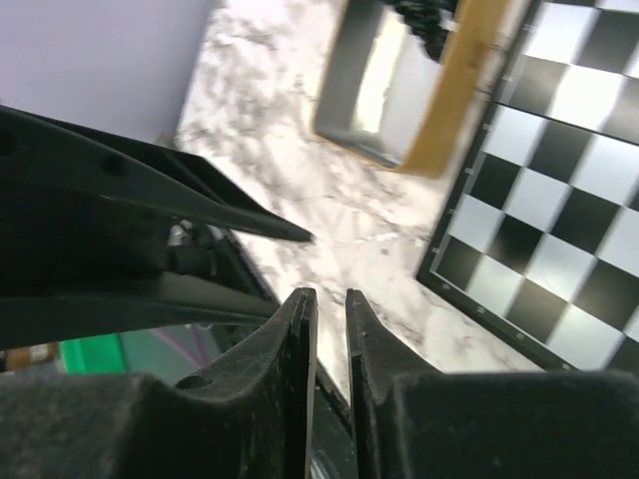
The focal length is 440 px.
How far ahead of the fingertips, in the direction they point, is the board @ column 597, row 249? -> approximately 7.4 cm
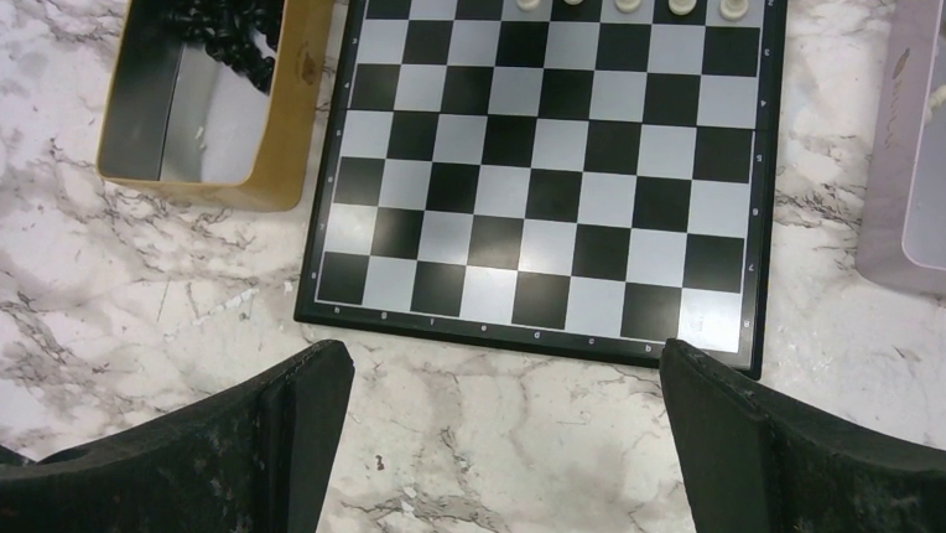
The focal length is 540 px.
How far ahead of the fingertips, in the direction they point, is the chessman @ column 224, row 13? -> approximately 31.1 cm
